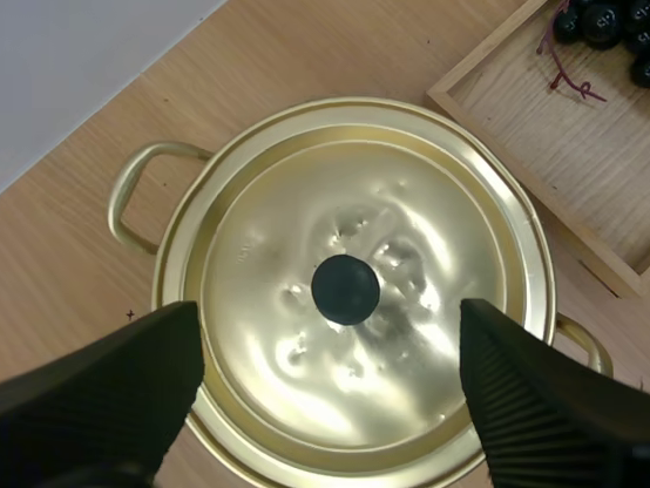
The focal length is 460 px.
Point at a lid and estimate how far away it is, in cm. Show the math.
Pixel: (331, 238)
Endpoints: (155, 293), (553, 293)
Span in the image = 553 - 155 = 398 px
Real span ≈ 17.0 cm
Distance from the camera = focal length · real span / span in the image = 460 · 17.0 / 398 = 19.6 cm
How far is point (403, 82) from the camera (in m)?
0.289
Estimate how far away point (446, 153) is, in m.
0.204
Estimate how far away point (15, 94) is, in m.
0.298
